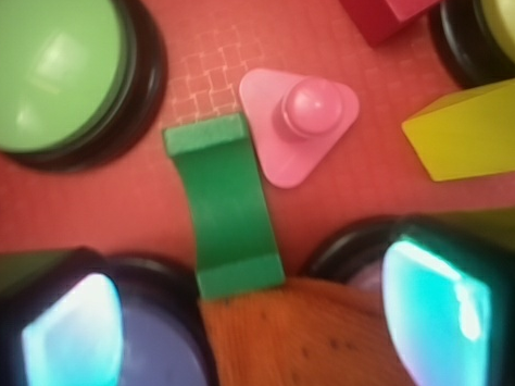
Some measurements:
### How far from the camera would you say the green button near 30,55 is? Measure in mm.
123 mm

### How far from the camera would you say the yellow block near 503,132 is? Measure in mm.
120 mm

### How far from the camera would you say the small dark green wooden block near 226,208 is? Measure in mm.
139 mm

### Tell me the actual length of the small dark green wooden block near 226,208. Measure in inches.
2.4 in

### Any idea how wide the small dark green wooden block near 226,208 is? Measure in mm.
29 mm

